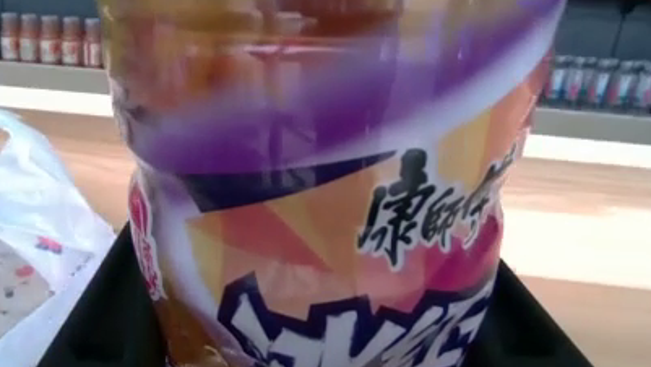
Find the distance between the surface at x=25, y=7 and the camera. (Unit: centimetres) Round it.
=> approximately 194 cm
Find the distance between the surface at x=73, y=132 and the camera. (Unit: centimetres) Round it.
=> approximately 56 cm
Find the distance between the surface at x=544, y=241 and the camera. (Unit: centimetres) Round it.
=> approximately 58 cm
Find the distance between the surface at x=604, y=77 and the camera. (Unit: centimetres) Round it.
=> approximately 189 cm
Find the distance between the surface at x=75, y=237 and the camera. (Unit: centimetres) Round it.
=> approximately 37 cm
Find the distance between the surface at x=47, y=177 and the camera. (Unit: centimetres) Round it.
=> approximately 37 cm
